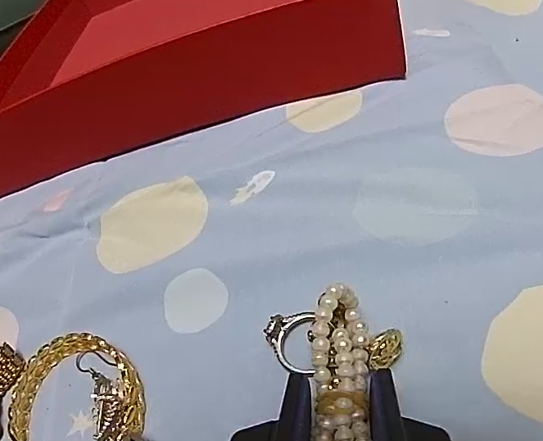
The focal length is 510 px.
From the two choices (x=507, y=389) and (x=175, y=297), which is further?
(x=175, y=297)

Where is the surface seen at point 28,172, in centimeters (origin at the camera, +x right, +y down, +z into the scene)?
(-13.5, -2.8, 25.5)

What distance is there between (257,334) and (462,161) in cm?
9.7

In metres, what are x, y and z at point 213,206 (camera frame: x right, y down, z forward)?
(-0.023, -0.006, 0.201)

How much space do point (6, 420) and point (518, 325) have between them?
184 mm

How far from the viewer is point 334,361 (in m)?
0.129

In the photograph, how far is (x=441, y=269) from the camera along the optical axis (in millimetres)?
151

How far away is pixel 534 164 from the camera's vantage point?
16.6cm

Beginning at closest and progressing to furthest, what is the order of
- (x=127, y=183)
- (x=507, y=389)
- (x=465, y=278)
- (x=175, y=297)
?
(x=507, y=389) < (x=465, y=278) < (x=175, y=297) < (x=127, y=183)

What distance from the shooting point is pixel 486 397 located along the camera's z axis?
120 millimetres

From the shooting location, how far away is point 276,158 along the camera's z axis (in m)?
0.209

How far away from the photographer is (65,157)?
24.9 centimetres

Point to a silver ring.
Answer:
[287,338]

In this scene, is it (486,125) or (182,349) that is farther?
(486,125)

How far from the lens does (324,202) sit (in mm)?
184

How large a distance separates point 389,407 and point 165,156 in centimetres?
17.2

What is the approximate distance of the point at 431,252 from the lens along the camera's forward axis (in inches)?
6.12

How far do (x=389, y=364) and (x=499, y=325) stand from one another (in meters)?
0.034

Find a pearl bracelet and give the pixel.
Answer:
(342, 371)
